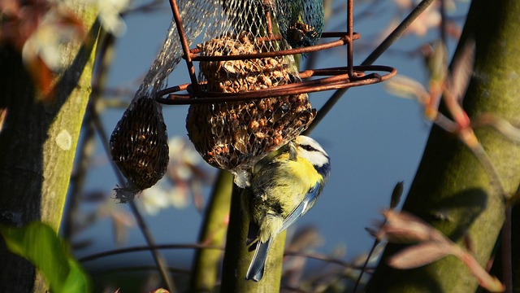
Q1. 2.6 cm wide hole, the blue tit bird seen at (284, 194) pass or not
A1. Nope.

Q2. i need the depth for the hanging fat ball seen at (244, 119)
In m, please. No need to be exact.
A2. Looks like 0.69 m.

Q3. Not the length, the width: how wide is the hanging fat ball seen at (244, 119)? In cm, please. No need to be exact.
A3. Probably around 10 cm.

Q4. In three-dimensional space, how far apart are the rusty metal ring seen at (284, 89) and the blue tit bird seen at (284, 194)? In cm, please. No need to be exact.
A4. Around 21 cm, point to point.

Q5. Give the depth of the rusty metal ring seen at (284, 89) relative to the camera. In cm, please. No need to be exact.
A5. Roughly 63 cm.

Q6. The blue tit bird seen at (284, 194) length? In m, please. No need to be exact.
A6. I make the blue tit bird seen at (284, 194) about 0.12 m.

